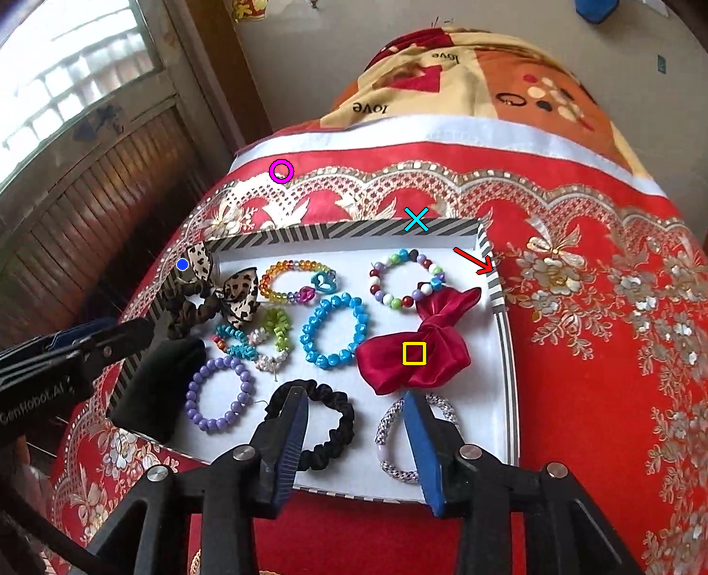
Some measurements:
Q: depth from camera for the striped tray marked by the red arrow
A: 21.3 centimeters.
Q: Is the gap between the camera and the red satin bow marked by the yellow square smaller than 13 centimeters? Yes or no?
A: No.
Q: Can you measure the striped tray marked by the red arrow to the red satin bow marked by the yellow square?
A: 9.2 centimeters.
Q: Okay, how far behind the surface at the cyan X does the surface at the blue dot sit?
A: 5.0 centimeters.
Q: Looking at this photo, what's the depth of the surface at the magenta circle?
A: 39.3 centimeters.
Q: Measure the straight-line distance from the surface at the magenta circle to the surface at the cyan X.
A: 23.2 centimeters.
